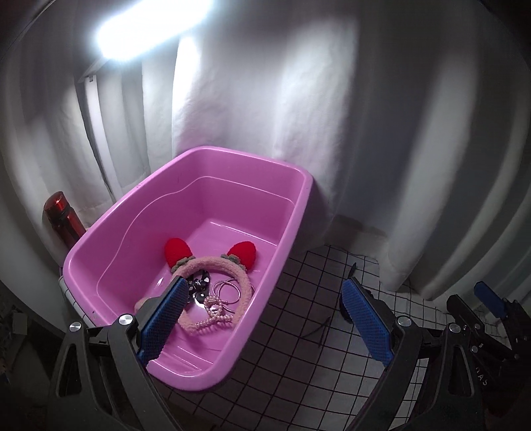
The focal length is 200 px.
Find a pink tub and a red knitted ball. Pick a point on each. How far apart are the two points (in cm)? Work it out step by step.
Pink tub: at (212, 198), depth ≈ 44.3 cm
Red knitted ball: at (246, 250), depth ≈ 39.5 cm
Difference in the image plane ≈ 13.5 cm
Depth difference = 44.3 - 39.5 = 4.8 cm
Straight-line distance = √(difference in the image plane² + depth difference²) = √(13.5² + 4.8²) = 14.3 cm
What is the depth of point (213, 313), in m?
0.32
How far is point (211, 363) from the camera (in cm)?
26.4
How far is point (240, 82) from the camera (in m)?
0.32
